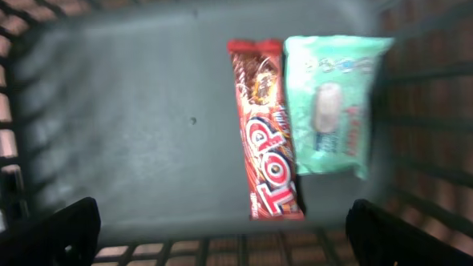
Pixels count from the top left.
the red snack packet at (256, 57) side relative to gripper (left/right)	right
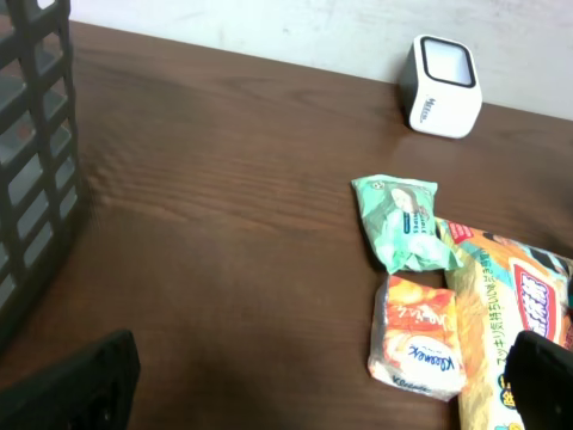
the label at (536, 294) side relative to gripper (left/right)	right
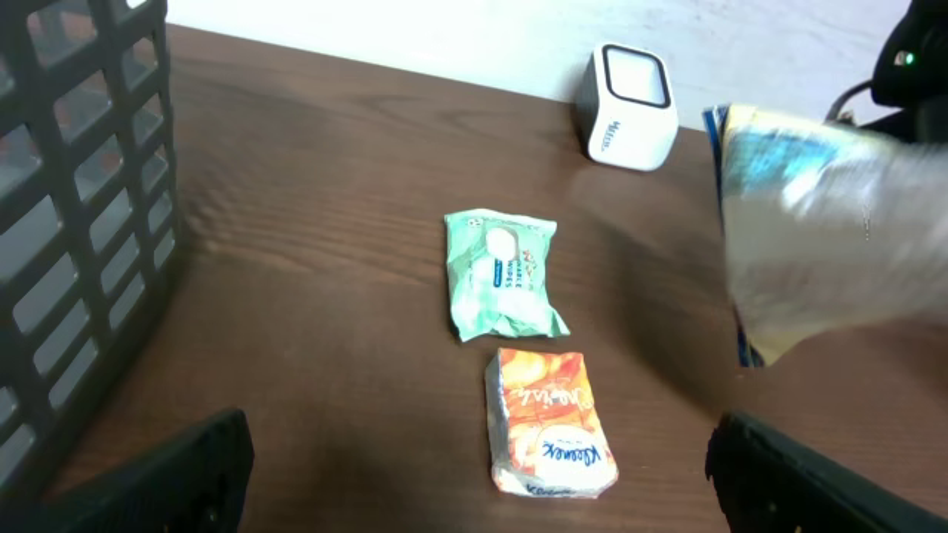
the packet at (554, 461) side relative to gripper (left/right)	right
